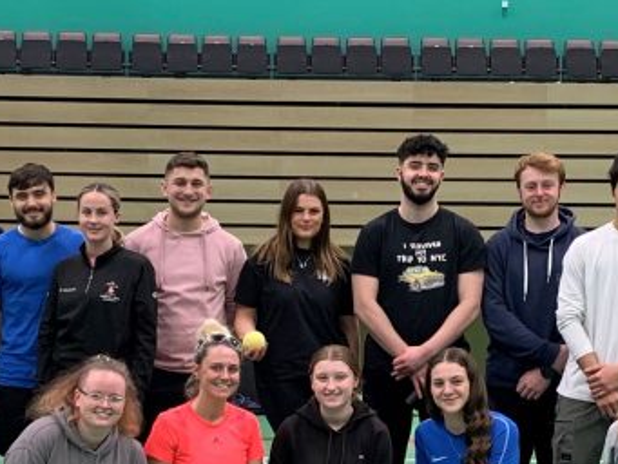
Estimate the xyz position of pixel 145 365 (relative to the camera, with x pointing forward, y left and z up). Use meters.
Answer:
(6.19, 0.68, -0.56)

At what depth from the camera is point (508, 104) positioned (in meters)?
19.8

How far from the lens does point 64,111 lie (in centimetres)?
1926

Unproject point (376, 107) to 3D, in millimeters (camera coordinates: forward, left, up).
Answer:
(19640, -866, 1612)

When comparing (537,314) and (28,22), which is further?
(28,22)

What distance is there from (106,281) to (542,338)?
1836 millimetres

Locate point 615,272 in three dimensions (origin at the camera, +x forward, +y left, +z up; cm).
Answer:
(587, -119, -16)

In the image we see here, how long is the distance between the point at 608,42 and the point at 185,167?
14.9 metres

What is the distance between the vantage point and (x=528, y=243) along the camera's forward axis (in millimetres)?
6361

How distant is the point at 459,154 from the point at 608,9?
116 inches

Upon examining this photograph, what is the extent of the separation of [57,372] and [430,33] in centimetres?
1469

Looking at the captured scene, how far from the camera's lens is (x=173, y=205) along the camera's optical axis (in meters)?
6.43

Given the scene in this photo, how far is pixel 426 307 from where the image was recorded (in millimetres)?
6214

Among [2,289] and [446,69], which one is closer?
[2,289]

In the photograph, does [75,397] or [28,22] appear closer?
[75,397]

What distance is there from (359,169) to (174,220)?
13.3 metres

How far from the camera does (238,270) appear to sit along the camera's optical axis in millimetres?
6556

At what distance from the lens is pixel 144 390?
627 cm

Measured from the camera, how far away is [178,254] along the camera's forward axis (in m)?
6.42

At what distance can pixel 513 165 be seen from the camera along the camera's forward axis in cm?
1970

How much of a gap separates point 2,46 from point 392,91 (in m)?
5.07
